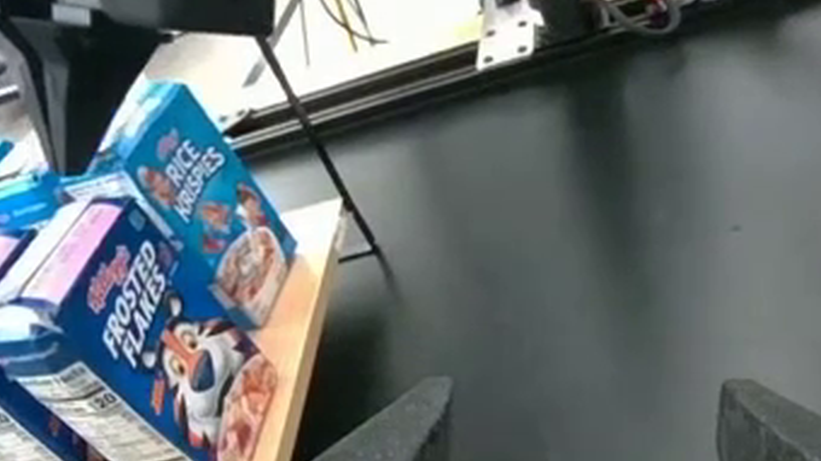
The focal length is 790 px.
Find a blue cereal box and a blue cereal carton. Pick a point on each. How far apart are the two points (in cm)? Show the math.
Blue cereal box: pixel (107, 329), depth: about 28.8 cm
Blue cereal carton: pixel (165, 162), depth: about 37.7 cm
Difference in the image plane: about 7.7 cm
Depth difference = 37.7 - 28.8 = 8.9 cm
Total distance = sqrt(difference in the image plane^2 + depth difference^2) = sqrt(7.7^2 + 8.9^2) = 11.8 cm
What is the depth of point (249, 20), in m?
0.305
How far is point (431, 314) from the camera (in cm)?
46.9
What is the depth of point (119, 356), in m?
0.292
